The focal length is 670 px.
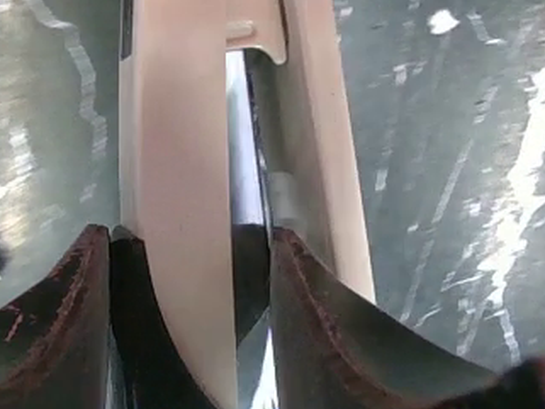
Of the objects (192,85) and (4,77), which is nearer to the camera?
(192,85)

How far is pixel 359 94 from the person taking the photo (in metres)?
0.19

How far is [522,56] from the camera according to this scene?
0.19 metres

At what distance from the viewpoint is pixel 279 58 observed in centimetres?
14.6

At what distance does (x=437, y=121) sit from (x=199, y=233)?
0.09 m

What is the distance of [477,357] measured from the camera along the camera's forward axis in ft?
0.74

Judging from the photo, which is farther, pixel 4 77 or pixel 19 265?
pixel 19 265

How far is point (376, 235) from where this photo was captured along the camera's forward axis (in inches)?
8.08

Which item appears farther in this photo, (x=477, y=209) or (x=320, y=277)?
(x=477, y=209)

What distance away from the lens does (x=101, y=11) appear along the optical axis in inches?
6.79

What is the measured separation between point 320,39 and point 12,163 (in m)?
0.10

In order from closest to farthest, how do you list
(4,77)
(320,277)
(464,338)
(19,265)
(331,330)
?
(331,330) < (320,277) < (4,77) < (19,265) < (464,338)

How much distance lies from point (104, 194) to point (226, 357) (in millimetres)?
77

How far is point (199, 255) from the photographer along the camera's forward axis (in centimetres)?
13.5

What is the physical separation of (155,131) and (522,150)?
0.378 ft

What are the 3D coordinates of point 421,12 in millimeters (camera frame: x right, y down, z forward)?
(40, -52, 181)

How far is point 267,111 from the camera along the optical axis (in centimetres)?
15.3

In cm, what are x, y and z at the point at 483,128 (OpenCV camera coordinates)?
(6.0, -2.2, 19.5)

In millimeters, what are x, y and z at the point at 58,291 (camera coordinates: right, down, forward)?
(-34, 14, 103)

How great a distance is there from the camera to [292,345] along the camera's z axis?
107 mm

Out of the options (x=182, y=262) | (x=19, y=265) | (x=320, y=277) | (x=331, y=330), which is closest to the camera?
(x=331, y=330)

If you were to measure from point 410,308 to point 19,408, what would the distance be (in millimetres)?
167
